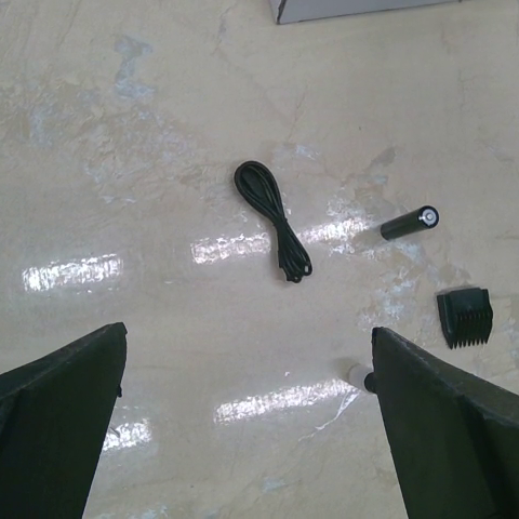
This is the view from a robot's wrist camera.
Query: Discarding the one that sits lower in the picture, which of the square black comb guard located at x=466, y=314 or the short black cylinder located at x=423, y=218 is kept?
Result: The short black cylinder.
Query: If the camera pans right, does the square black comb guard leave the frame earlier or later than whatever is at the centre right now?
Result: Later.
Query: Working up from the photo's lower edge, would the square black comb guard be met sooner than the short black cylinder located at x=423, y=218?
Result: Yes.
